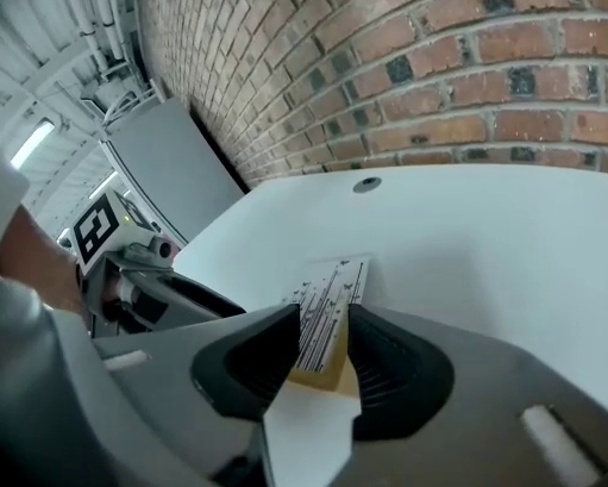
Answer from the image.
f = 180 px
Operator: How far back from the lens is the spot at pixel (480, 136)? Tell me briefly.
Robot: Approximately 16.3 centimeters.
Operator: In this picture, how far from the camera is the spot at pixel (249, 160)? Tell me briefly.
Robot: The depth is 88.5 centimeters.
Operator: What is the distance between the spot at pixel (317, 306) and the spot at pixel (371, 229), measured point to point? Tell me briefly.
Robot: I'd say 12.7 centimeters.
Operator: How far back from the lens is the spot at pixel (317, 306)? Tell me briefly.
Robot: It's 16.7 centimeters away.
Operator: How far from the camera would you say the spot at pixel (371, 229) is? Tell me briefly.
Robot: About 22.9 centimeters.
Operator: Which is farther out, the spot at pixel (393, 247) or the spot at pixel (444, 157)? Tell me briefly.
Robot: The spot at pixel (444, 157) is the more distant one.
